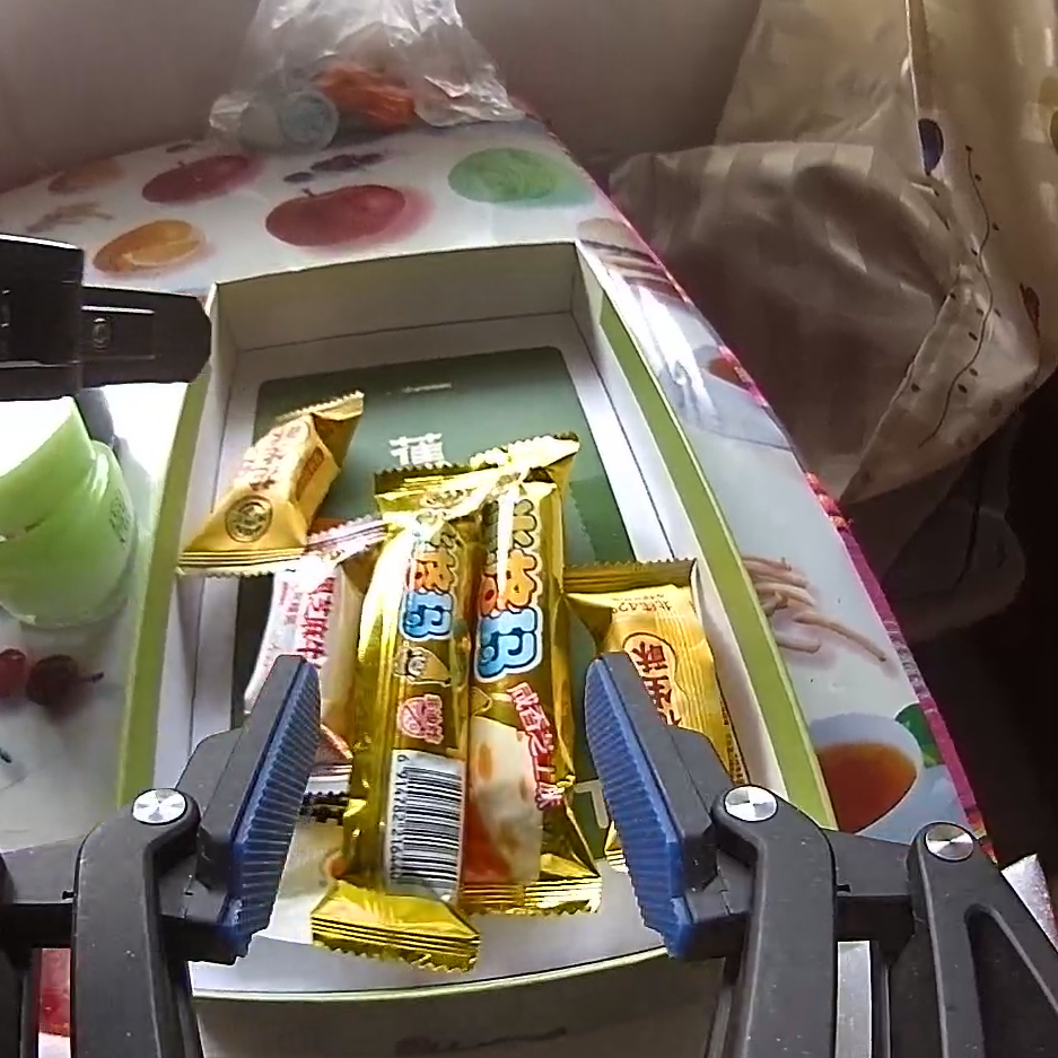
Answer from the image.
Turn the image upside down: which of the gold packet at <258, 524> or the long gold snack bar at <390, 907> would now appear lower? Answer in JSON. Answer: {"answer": "the gold packet"}
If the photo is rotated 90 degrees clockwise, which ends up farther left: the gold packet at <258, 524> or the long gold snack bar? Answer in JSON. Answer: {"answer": "the long gold snack bar"}
